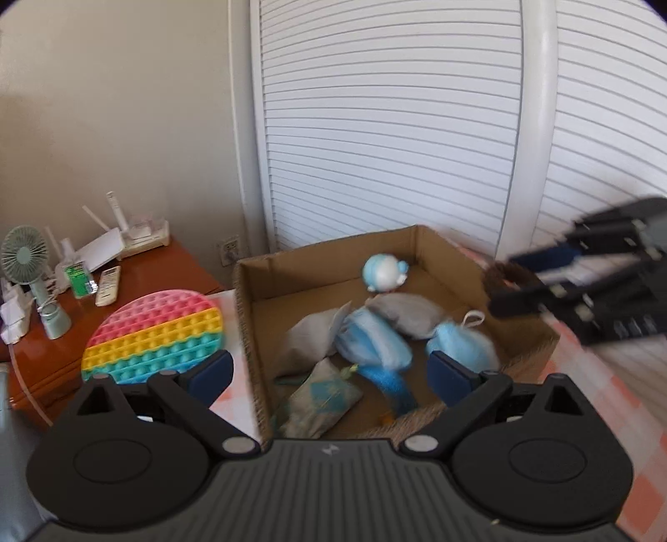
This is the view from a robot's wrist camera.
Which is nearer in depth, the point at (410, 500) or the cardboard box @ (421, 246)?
The point at (410, 500) is in front.
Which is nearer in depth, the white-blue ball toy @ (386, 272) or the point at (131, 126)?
The white-blue ball toy @ (386, 272) is in front.
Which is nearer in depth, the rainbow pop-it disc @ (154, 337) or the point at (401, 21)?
The rainbow pop-it disc @ (154, 337) is in front.
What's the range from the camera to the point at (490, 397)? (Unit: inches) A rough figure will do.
About 3 in.
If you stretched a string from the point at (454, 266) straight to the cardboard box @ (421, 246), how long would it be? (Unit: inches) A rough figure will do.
Around 3 in, point to point.
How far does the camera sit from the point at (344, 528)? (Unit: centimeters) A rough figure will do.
It's 4 cm away.
